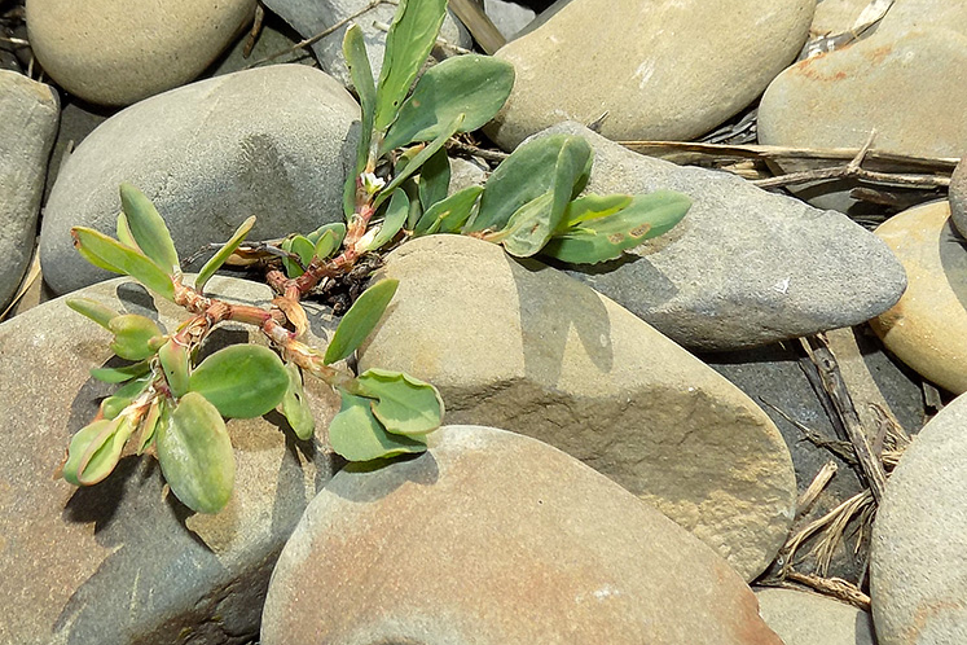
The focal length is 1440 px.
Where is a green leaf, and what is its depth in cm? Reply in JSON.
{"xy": [409, 40], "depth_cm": 20.7}
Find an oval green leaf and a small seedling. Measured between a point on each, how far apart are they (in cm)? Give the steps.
Oval green leaf: at (196, 453), depth ≈ 18.0 cm
Small seedling: at (316, 259), depth ≈ 20.9 cm
Gap in the image plane ≈ 3.0 cm
Depth gap = 20.9 - 18.0 = 2.9 cm
Total distance = √(gap in the image plane² + depth gap²) = √(3.0² + 2.9²) = 4.2 cm
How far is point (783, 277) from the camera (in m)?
0.203
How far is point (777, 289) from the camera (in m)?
0.203
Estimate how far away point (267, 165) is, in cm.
21.7
